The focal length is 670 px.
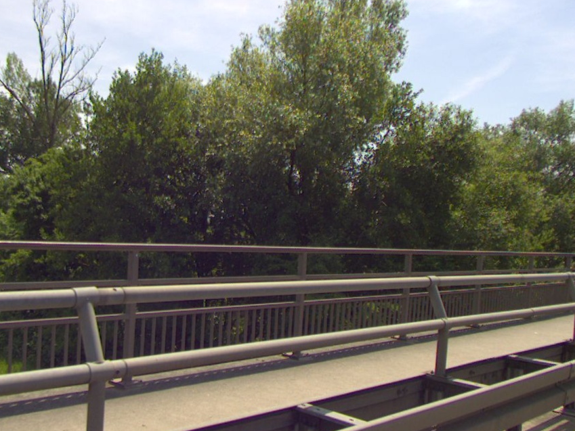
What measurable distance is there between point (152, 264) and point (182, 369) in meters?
4.28

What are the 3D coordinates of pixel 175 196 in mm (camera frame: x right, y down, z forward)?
(-4354, -730, 25957)

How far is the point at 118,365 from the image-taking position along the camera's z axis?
24.2 m

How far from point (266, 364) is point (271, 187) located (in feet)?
19.2

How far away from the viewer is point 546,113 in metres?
60.4

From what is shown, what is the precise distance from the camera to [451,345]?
9.32 meters

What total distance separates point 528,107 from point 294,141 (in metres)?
42.5

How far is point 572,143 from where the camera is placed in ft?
196

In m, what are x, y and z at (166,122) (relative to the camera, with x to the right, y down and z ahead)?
(-4.35, -3.22, 23.99)

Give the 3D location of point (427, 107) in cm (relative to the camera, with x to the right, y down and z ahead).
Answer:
(489, -377, 2617)

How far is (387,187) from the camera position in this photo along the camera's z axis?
23.8 meters

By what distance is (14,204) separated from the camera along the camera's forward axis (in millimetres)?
30735

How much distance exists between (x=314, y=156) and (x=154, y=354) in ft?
33.2

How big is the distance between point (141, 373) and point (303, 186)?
938 cm

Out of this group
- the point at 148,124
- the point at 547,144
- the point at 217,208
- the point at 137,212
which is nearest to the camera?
the point at 217,208

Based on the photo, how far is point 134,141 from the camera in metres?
24.0

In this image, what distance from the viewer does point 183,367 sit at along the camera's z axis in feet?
78.0

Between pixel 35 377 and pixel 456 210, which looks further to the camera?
pixel 456 210

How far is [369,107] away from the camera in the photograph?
2493 centimetres

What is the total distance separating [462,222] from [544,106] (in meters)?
40.1

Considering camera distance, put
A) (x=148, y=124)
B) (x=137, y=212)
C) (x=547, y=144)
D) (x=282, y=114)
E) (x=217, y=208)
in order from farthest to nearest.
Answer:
(x=547, y=144), (x=137, y=212), (x=148, y=124), (x=217, y=208), (x=282, y=114)

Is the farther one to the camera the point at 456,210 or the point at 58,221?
the point at 456,210
